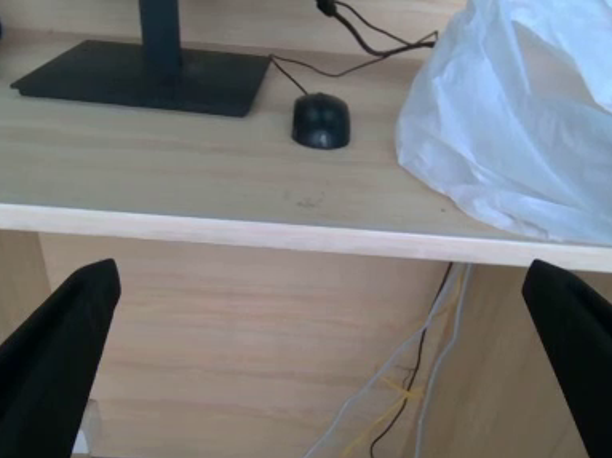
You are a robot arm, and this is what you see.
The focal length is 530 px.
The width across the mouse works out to 4.8 centimetres.
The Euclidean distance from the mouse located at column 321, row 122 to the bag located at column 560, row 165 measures 19.5 centimetres.
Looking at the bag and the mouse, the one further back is the mouse.
